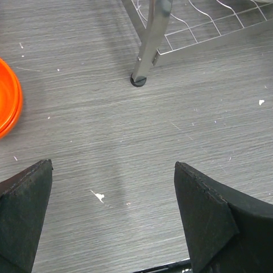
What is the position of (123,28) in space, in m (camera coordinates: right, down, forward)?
(-0.020, -0.166, 0.378)

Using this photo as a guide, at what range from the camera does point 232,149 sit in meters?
0.362

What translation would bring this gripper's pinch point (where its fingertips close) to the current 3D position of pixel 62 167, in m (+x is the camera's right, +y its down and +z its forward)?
(-0.083, 0.021, 0.169)

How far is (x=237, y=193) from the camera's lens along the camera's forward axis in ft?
0.322

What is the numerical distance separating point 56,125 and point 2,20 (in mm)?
184

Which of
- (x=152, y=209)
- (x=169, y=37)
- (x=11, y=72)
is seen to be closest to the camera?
(x=11, y=72)

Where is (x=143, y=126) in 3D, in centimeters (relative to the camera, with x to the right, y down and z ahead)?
(0.9, -1.3, 34.8)

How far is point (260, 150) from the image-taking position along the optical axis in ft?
1.211

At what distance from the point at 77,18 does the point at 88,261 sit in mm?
346

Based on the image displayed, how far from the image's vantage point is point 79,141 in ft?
1.079

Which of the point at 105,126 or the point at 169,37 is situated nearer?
the point at 105,126

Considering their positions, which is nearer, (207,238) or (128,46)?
(207,238)

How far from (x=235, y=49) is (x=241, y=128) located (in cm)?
13.0

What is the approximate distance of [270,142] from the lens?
37.4cm

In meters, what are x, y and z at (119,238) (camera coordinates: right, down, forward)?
(-0.022, 0.130, 0.310)

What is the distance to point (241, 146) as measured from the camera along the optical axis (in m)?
0.366

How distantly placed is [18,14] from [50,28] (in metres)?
0.054

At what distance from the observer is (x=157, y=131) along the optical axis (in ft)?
1.149

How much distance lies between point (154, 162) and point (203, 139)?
0.263 feet

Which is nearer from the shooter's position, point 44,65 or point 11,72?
point 11,72

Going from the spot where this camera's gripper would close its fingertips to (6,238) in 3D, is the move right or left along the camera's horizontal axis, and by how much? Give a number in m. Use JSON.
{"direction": "left", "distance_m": 0.032}

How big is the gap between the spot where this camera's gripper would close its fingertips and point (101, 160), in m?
0.183

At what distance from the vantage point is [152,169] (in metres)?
0.337

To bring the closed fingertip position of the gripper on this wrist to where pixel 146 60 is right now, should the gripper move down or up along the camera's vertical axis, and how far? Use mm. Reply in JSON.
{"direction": "up", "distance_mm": 111}

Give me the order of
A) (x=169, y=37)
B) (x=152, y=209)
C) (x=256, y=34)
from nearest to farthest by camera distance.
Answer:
(x=152, y=209) → (x=169, y=37) → (x=256, y=34)

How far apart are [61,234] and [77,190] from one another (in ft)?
0.189

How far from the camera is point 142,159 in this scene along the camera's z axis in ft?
1.108
